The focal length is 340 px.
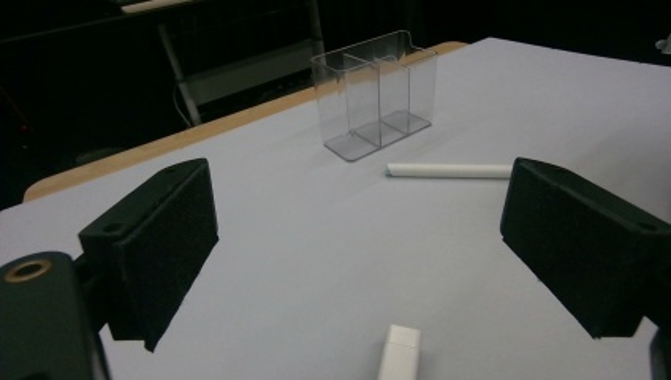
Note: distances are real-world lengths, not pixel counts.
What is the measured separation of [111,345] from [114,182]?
233 mm

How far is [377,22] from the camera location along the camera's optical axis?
256.2 cm

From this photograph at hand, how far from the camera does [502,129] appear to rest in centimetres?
39.6

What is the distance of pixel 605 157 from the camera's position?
331mm

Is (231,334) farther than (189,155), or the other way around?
(189,155)

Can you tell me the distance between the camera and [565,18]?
0.87 metres

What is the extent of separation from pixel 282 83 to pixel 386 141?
2111 mm

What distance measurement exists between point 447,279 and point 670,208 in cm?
19.4

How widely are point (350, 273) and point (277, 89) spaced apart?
2234mm

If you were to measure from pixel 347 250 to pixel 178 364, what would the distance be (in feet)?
0.45

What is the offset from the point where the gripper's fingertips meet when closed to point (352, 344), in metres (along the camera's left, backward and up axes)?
(0.000, -0.101, -0.094)

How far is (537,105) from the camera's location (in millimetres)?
430

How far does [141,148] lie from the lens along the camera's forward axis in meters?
0.51

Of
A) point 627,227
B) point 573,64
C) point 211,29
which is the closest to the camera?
point 627,227

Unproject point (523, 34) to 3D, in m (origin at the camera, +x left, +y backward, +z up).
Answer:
(-0.563, -1.024, 0.469)

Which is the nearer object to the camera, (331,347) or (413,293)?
(331,347)

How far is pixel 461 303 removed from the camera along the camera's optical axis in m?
0.23

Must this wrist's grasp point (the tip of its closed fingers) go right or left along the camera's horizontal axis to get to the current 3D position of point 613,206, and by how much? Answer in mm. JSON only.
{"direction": "right", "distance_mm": 45}

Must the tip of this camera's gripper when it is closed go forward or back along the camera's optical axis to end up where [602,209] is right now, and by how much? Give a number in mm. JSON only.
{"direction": "back", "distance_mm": 45}

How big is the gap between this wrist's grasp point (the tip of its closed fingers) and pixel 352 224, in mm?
191

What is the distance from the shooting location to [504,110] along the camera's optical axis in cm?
42.9

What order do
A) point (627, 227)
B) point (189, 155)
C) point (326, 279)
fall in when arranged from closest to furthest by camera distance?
1. point (627, 227)
2. point (326, 279)
3. point (189, 155)

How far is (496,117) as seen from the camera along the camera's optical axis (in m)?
0.42

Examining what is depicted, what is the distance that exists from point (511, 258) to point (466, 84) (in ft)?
1.09

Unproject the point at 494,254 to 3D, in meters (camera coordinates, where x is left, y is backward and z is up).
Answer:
(-0.118, -0.255, -0.048)

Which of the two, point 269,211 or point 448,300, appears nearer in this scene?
point 448,300

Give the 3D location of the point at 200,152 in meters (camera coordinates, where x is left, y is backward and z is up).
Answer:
(0.173, -0.439, 0.048)
